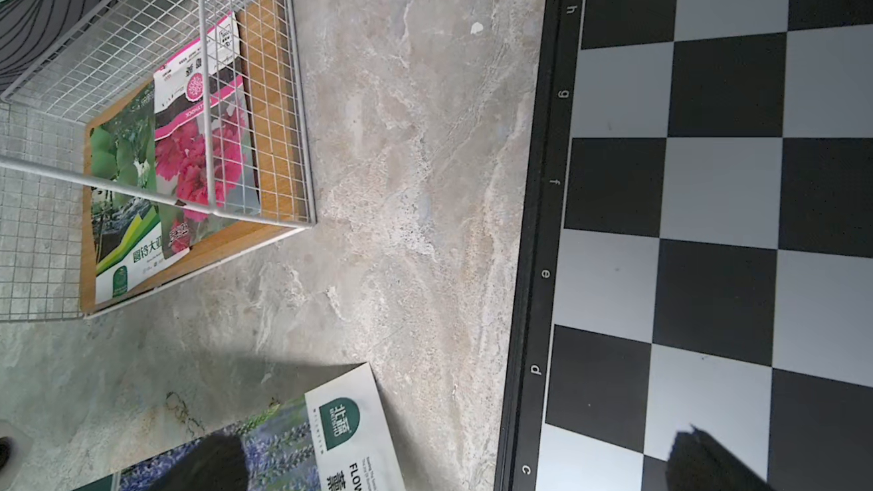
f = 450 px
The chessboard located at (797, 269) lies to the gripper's right.
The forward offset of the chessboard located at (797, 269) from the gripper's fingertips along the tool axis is 8 centimetres.
